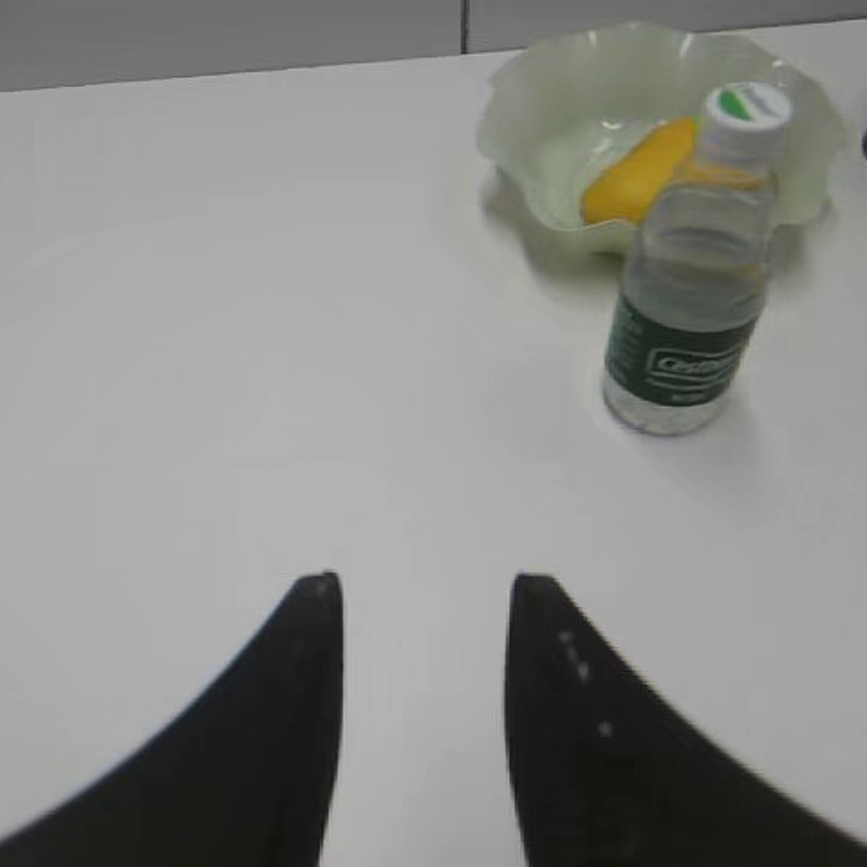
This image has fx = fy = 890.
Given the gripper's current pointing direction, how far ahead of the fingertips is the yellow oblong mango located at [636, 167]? The forward distance from the fingertips along the gripper's axis to the yellow oblong mango located at [636, 167] is 0.418 m.
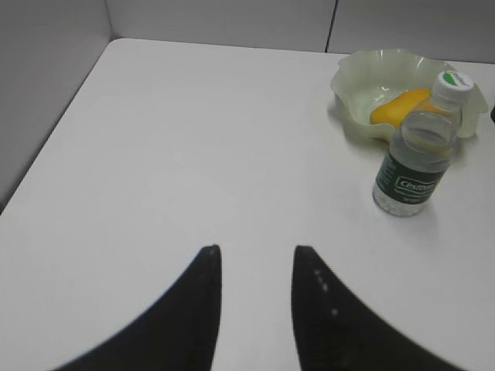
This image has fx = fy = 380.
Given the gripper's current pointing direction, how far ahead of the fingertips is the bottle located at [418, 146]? The forward distance from the fingertips along the gripper's axis to the bottle located at [418, 146] is 0.261 m.
